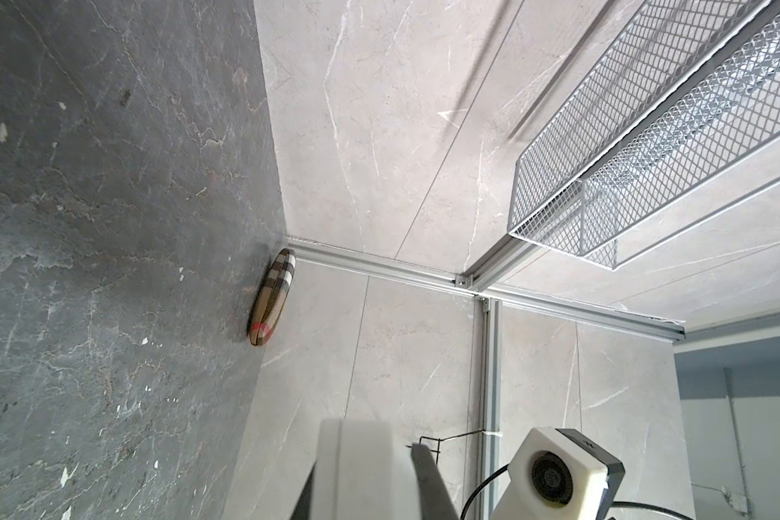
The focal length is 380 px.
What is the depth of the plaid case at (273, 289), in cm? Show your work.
True span ≈ 15.0 cm
Endpoints: (256, 345), (287, 248)
Apparent span = sqrt((287 - 256)^2 + (345 - 248)^2) = 102 px
Depth = focal length * true span / apparent span = 380 * 15.0 / 102 = 55.9 cm
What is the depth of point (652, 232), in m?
0.576
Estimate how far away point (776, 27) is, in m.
0.281
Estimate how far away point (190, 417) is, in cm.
36.4
